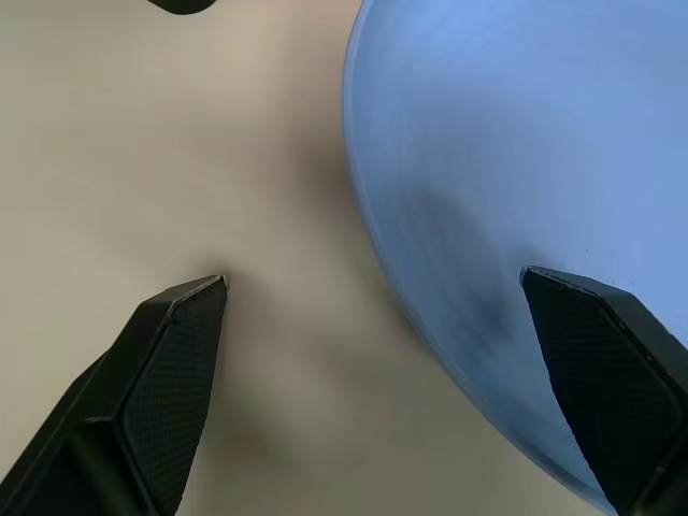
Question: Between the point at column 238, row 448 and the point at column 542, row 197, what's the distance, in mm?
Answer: 101 millimetres

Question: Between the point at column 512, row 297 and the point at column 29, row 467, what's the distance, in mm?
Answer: 98 millimetres

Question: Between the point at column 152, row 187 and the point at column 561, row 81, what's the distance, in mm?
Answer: 121 millimetres

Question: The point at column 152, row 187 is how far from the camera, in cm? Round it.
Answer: 11 centimetres

